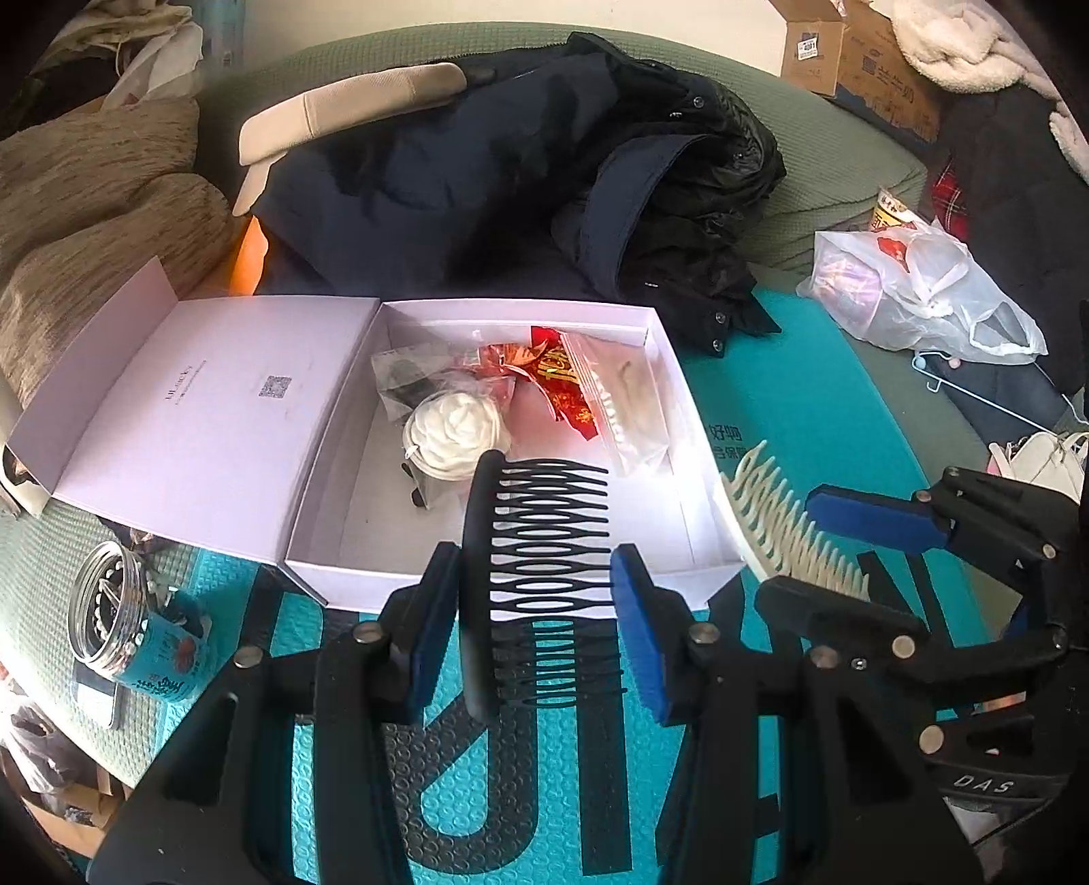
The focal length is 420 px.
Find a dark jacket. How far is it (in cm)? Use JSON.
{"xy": [640, 164], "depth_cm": 26.6}
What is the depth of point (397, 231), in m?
0.256
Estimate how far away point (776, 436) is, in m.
0.316
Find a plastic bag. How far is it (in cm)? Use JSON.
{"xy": [614, 373], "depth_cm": 25.2}
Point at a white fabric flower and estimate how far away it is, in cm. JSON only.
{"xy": [451, 428], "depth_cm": 25.6}
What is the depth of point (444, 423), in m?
0.259
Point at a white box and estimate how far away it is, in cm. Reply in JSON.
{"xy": [190, 382], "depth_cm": 21.8}
